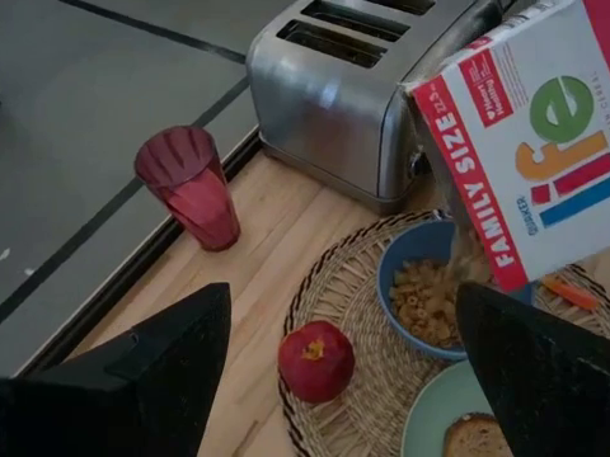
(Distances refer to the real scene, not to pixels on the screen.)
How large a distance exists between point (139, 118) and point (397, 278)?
2072 millimetres

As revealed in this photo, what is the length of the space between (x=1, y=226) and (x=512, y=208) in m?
2.187

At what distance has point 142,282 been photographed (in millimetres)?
536

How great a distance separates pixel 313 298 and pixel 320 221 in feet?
0.380

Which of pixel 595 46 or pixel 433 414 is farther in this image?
pixel 433 414

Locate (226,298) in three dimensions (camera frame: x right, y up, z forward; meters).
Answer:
(-0.019, -0.018, 0.103)

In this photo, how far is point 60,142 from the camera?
215.4cm

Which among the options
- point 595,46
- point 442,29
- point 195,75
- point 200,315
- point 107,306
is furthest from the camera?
point 195,75

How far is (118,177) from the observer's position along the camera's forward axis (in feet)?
6.392

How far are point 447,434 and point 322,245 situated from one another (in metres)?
0.258

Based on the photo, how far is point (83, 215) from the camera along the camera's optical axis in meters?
1.849

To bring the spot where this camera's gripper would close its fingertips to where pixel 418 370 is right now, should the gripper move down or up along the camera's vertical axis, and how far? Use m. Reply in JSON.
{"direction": "down", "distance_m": 0.130}

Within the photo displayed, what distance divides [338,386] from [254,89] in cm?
38.4

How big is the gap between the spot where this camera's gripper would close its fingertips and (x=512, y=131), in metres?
0.262

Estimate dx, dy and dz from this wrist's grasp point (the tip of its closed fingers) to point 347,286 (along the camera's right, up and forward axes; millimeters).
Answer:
(39, -50, 387)

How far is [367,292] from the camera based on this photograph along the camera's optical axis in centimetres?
48.8

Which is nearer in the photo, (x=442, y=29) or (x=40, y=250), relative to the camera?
(x=442, y=29)

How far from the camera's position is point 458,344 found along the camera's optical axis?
0.403 meters

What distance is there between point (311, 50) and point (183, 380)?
1.514 ft

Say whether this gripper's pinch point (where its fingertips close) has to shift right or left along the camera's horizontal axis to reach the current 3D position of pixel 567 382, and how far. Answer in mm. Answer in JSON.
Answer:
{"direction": "right", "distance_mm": 31}

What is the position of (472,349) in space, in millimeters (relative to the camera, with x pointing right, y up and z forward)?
(40, -29, 98)

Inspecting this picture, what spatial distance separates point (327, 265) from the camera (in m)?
0.513

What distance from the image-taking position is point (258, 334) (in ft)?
1.575

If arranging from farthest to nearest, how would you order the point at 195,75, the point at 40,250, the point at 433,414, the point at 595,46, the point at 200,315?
1. the point at 195,75
2. the point at 40,250
3. the point at 433,414
4. the point at 595,46
5. the point at 200,315

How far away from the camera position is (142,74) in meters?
2.386

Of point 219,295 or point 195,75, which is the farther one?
point 195,75

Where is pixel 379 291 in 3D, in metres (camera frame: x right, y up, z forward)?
(0.074, -0.063, 0.406)
